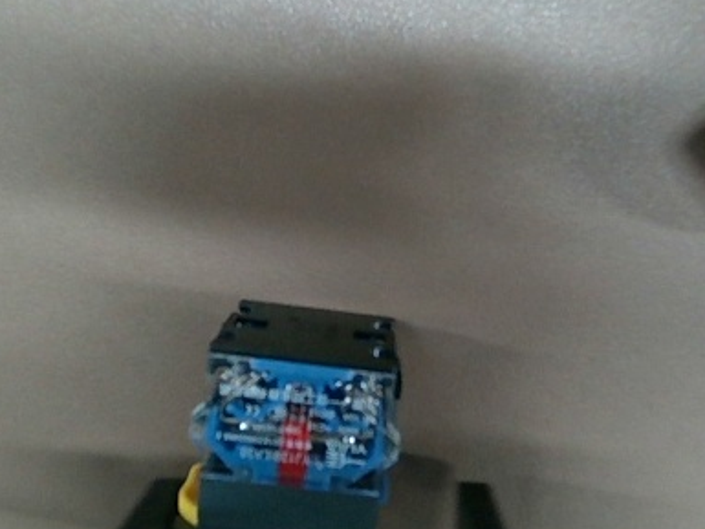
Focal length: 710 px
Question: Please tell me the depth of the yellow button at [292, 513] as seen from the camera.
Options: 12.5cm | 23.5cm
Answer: 12.5cm

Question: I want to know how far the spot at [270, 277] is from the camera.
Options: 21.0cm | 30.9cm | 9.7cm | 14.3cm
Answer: 14.3cm

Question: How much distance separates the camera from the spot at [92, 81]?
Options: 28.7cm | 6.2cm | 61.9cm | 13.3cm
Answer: 13.3cm

